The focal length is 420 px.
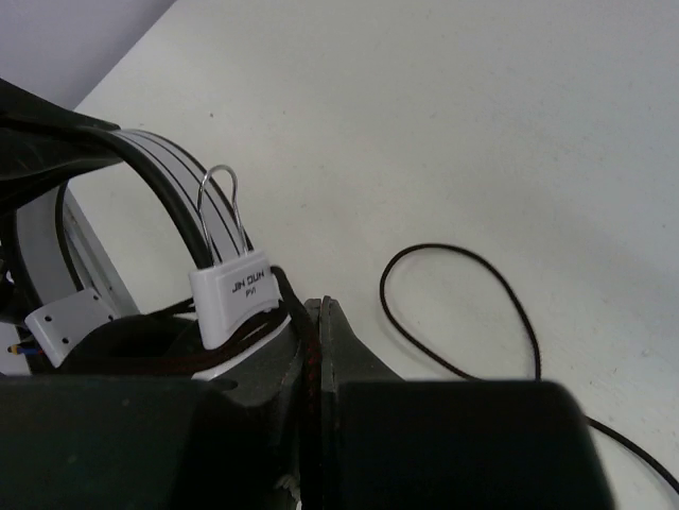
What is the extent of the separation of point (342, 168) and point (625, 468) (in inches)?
12.69

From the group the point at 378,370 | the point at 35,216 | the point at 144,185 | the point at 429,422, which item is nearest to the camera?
the point at 429,422

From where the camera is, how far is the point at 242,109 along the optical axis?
494 millimetres

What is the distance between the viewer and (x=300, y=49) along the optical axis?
493 millimetres

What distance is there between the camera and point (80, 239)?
53.8 cm

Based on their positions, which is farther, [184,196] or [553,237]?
[553,237]

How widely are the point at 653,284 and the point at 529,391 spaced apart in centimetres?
32.1

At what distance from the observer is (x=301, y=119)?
1.490 ft

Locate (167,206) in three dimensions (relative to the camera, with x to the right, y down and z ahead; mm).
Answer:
(-75, -24, 180)

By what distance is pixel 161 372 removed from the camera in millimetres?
184

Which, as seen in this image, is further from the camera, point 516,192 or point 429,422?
point 516,192

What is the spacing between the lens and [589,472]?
0.029 meters

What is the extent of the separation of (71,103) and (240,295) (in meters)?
0.654

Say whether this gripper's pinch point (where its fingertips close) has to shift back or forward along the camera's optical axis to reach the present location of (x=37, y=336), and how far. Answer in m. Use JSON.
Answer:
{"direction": "forward", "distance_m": 0.092}

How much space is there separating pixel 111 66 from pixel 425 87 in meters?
0.526

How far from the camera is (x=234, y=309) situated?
0.190 m

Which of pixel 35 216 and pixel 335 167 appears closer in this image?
pixel 35 216

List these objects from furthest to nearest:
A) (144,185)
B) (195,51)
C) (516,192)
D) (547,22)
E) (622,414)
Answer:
1. (195,51)
2. (144,185)
3. (547,22)
4. (516,192)
5. (622,414)

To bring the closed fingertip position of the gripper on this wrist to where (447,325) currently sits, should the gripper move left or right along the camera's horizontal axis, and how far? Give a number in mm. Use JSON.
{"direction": "right", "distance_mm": 90}

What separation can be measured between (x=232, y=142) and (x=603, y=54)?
1.231ft

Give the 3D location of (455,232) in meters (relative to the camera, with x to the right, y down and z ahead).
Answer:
(0.097, -0.024, 0.347)

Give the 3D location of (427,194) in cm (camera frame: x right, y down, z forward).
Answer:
(7.7, -5.9, 36.9)

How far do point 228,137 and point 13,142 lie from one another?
1.111ft

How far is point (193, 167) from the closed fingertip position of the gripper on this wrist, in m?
0.103

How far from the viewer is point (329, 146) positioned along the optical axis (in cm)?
42.7

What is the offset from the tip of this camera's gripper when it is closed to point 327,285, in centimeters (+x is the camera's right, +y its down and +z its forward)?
(-0.5, 0.5, 22.6)

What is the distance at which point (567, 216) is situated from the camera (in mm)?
319
